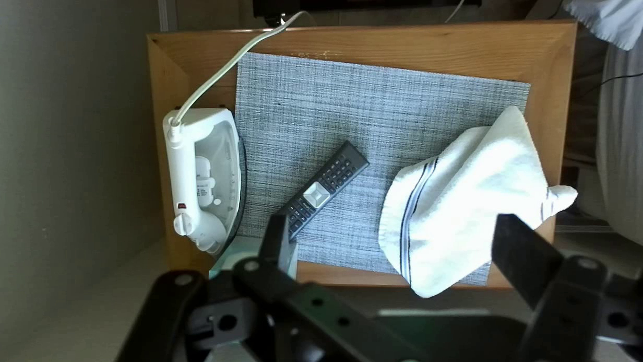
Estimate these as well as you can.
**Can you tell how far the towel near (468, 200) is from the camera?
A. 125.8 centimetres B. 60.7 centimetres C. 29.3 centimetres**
B. 60.7 centimetres

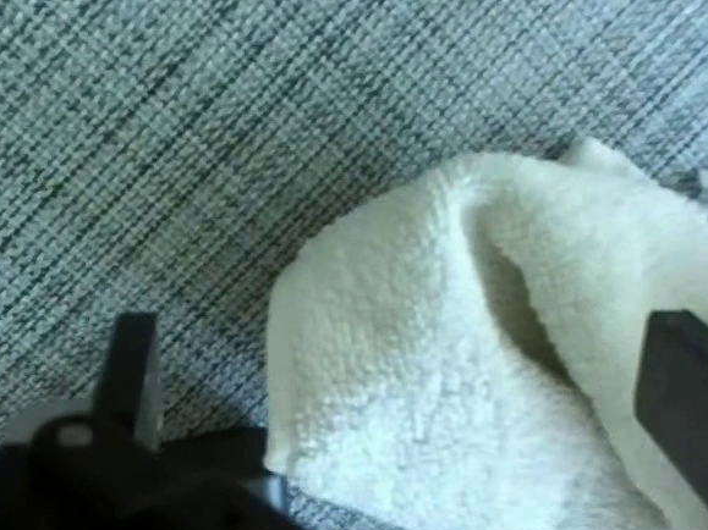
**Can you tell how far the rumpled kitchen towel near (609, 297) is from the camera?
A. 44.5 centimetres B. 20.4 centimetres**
B. 20.4 centimetres

